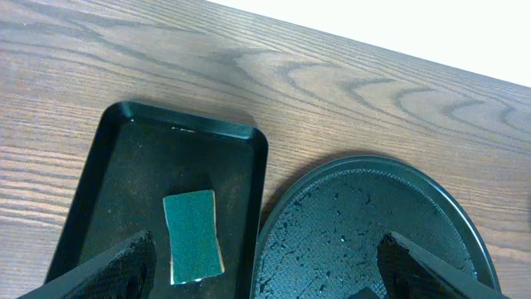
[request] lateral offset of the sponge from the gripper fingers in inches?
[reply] left by 3.1
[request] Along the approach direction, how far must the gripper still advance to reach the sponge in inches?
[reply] 5.7
